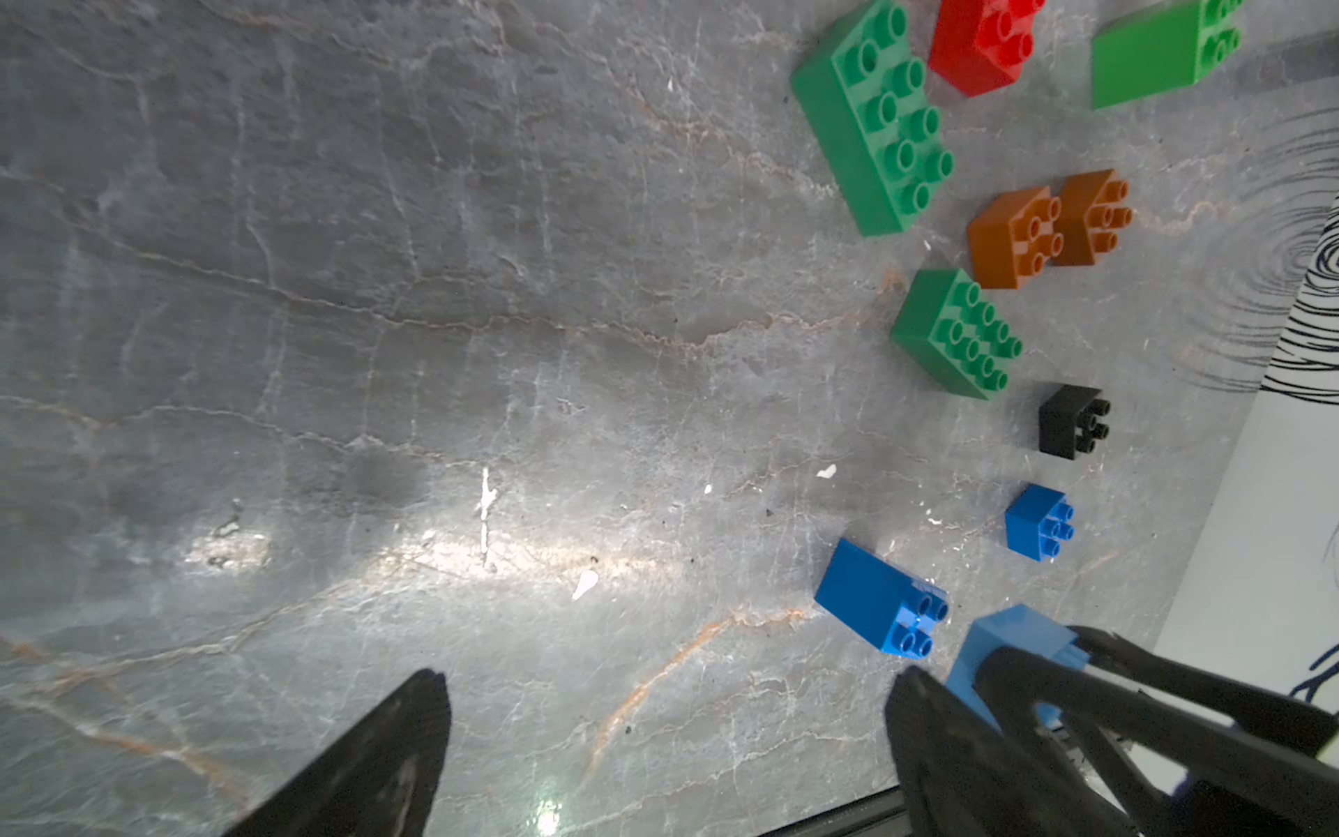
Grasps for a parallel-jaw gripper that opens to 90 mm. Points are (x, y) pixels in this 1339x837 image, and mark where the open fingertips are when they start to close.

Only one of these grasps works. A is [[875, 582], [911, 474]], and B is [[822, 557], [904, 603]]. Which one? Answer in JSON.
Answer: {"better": "B", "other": "finger_hits_object"}

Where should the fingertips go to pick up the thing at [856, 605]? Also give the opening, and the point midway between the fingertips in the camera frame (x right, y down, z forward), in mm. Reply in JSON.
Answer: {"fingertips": [[807, 651], [914, 537]], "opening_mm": 77, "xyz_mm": [95, 75, 222]}

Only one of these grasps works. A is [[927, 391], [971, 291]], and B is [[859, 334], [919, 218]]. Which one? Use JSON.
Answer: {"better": "A", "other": "misses"}

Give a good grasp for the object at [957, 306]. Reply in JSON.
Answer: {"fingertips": [[899, 395], [967, 250]]}

